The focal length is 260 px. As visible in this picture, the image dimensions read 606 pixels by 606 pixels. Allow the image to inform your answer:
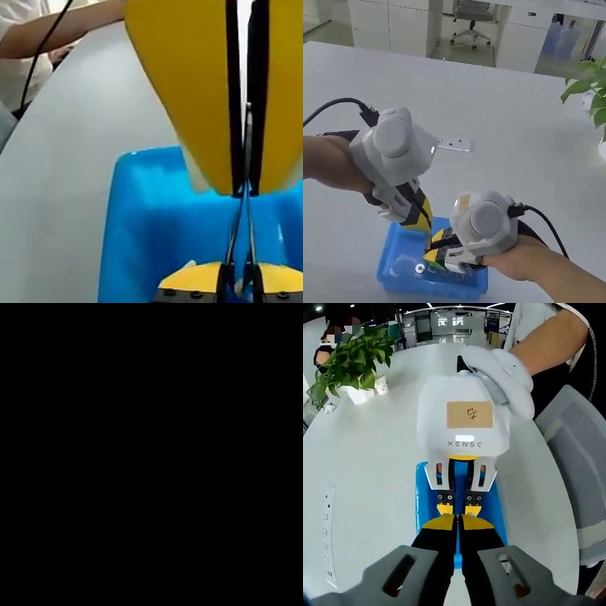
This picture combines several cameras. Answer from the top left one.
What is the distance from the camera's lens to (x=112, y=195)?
13.6 centimetres

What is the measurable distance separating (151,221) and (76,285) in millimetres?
72

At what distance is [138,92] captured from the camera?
0.977 ft

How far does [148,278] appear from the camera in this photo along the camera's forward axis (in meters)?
0.142

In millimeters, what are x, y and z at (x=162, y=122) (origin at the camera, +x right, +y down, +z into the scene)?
(11, -27, 249)

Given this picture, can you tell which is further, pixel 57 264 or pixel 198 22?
pixel 57 264

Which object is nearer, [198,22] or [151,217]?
[198,22]

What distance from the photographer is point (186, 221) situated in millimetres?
166

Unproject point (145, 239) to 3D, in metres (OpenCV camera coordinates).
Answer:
(-0.006, 0.055, 0.160)

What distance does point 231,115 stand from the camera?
0.168ft

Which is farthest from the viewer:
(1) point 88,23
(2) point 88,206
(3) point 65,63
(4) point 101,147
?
(1) point 88,23

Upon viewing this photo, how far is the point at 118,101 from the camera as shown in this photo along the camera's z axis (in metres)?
0.292

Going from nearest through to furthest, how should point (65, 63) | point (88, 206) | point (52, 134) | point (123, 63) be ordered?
point (88, 206) < point (52, 134) < point (123, 63) < point (65, 63)

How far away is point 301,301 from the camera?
6.2 cm

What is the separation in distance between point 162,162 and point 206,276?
7.2 centimetres

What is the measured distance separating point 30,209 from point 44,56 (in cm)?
74.0

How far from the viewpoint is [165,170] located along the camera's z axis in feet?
0.488

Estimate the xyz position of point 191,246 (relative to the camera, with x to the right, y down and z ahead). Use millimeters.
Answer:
(22, 59, 154)

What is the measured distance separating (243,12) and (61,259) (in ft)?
1.725

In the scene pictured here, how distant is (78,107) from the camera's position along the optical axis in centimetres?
30.4

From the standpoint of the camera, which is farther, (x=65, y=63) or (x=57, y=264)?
(x=65, y=63)

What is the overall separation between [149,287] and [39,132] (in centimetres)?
22.1

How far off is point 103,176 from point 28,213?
0.259ft
